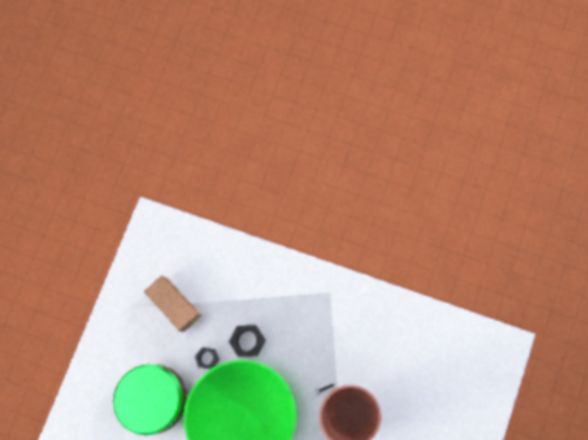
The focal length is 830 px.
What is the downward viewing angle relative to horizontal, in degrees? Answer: Approx. 77°
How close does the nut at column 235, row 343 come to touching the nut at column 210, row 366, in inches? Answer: Approx. 0.8 inches
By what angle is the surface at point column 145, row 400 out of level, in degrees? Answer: Approx. 0°
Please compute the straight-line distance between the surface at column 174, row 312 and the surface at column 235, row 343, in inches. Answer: Approx. 3.3 inches
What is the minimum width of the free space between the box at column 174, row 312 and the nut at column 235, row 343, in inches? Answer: Approx. 1.9 inches
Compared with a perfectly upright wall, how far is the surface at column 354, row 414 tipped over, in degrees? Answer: Approx. 90°
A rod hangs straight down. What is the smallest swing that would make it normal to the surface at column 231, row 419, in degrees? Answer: Approx. 1°
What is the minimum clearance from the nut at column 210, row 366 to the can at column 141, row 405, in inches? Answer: Approx. 1.0 inches
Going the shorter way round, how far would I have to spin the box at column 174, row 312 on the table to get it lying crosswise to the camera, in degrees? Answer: Approx. 47°
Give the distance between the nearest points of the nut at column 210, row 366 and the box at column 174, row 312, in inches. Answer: Approx. 1.2 inches
